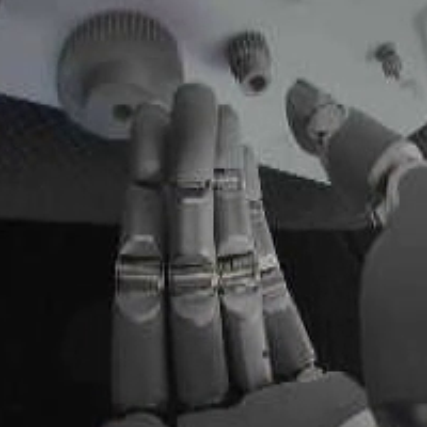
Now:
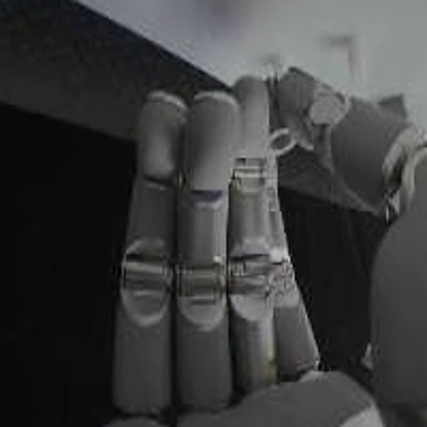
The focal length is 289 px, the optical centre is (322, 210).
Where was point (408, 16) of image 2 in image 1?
[362, 84]
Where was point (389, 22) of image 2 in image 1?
[352, 92]
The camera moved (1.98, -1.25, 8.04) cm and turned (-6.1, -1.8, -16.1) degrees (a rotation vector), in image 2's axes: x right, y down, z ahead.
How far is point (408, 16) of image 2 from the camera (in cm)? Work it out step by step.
Same point in image 1: (362, 84)
Lens distortion: too large to triangulate
Depth by eye ≈ 12.2 cm
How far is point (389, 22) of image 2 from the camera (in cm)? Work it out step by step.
Same point in image 1: (352, 92)
Lens distortion: too large to triangulate
Depth by eye ≈ 12.7 cm
